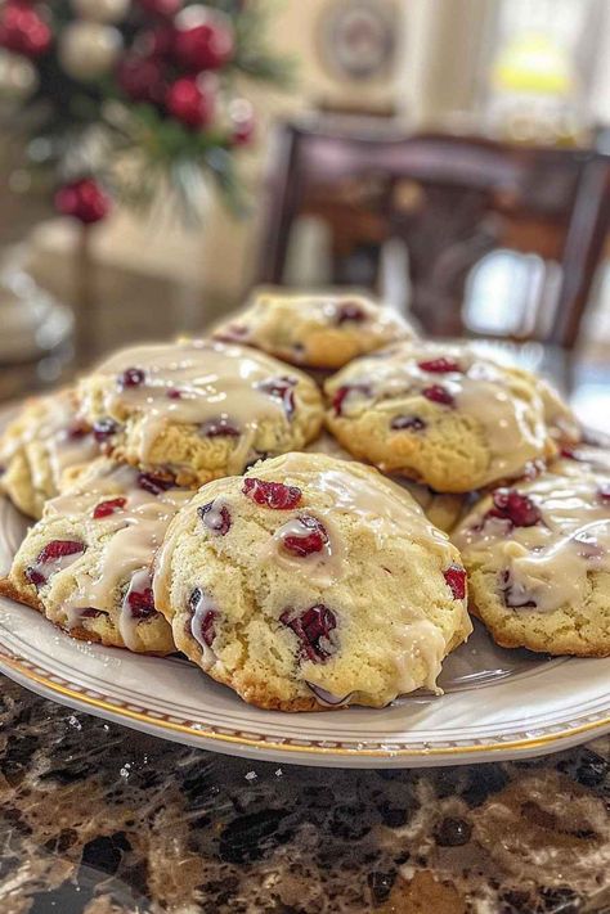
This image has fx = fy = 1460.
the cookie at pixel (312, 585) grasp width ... 0.074 metres.
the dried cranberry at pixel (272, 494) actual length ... 0.014 metres.
